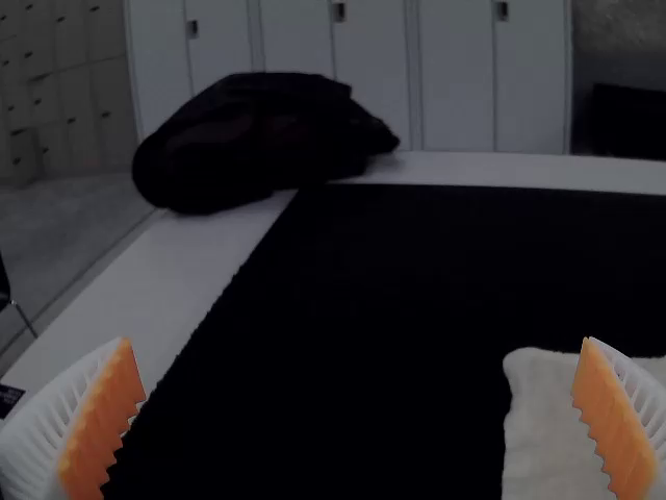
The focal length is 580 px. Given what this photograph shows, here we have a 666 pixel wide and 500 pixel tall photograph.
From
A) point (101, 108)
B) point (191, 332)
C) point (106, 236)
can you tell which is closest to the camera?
point (191, 332)

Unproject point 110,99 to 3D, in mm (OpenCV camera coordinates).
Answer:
(-1888, -1202, 3751)

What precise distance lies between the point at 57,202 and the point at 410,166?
11.433ft

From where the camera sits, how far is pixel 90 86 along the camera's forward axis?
12.191ft

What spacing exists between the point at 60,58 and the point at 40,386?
412.8cm

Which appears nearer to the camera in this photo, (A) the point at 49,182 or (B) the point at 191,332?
(B) the point at 191,332

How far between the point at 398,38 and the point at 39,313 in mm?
2567

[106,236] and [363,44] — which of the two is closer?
[106,236]

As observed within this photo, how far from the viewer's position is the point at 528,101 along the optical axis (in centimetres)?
333.3

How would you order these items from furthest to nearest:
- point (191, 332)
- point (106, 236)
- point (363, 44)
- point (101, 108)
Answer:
1. point (101, 108)
2. point (363, 44)
3. point (106, 236)
4. point (191, 332)

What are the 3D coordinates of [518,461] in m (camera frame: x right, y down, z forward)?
(0.104, 0.135, 0.350)

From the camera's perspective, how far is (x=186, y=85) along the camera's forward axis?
360.7 centimetres

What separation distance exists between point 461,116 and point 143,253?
9.885 ft

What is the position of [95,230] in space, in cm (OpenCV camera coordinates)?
(-158.3, -17.5, 305.0)

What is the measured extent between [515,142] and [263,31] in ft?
5.79

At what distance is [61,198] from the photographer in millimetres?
3703

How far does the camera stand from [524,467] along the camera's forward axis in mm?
345

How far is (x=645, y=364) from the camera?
1.412 feet

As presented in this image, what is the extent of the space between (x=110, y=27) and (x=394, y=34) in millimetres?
2087

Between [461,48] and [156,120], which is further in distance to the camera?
[156,120]

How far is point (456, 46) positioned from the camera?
3251mm

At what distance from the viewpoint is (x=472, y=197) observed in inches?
32.37

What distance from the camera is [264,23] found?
3.35m
